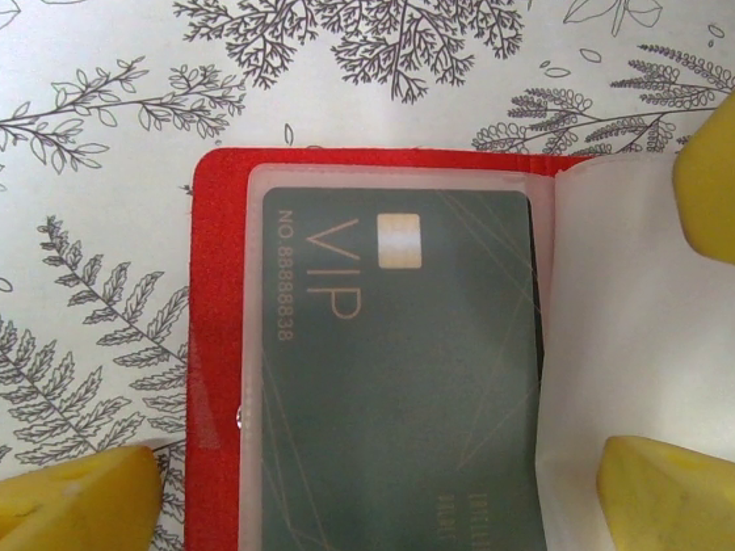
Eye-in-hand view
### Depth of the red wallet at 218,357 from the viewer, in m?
0.096 metres

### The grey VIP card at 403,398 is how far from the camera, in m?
0.094 metres

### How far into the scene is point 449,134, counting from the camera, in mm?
116 millimetres

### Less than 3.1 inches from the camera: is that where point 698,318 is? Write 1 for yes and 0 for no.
0

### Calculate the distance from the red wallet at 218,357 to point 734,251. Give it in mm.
83 millimetres

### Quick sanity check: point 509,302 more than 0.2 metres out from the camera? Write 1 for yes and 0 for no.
0

